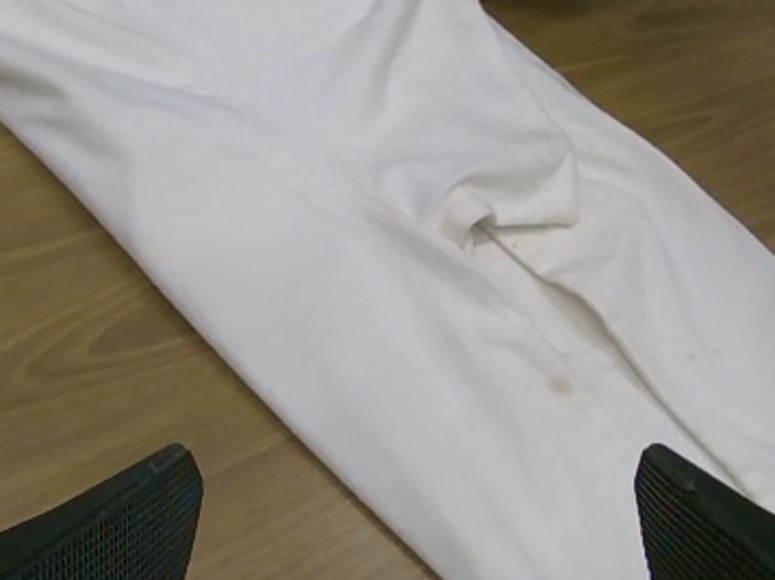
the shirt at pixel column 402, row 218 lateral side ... left
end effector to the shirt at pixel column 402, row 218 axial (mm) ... 206
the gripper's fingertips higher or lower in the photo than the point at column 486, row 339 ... lower
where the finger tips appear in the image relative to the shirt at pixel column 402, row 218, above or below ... below
